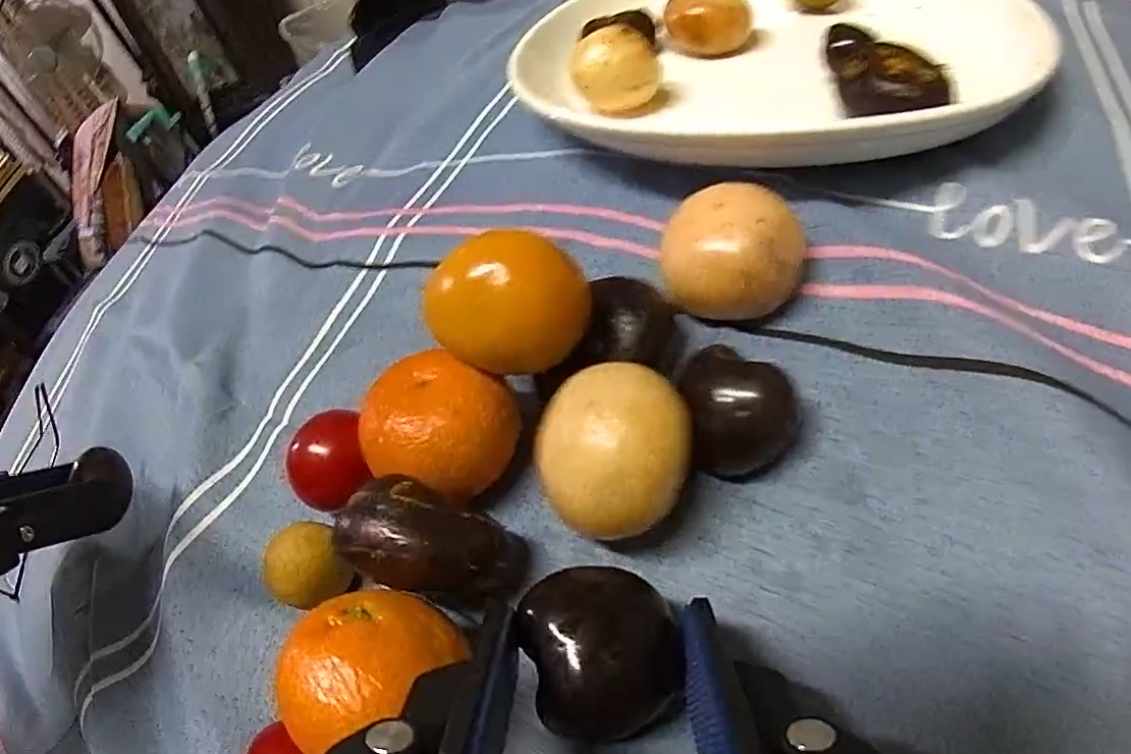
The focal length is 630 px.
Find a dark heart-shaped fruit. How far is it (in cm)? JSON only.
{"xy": [600, 661], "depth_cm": 11.3}
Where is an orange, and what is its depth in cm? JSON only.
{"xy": [363, 669], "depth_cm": 11.1}
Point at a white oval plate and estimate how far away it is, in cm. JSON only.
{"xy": [773, 140], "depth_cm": 16.9}
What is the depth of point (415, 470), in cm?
15.2
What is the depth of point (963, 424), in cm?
13.4
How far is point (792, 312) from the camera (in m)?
0.172
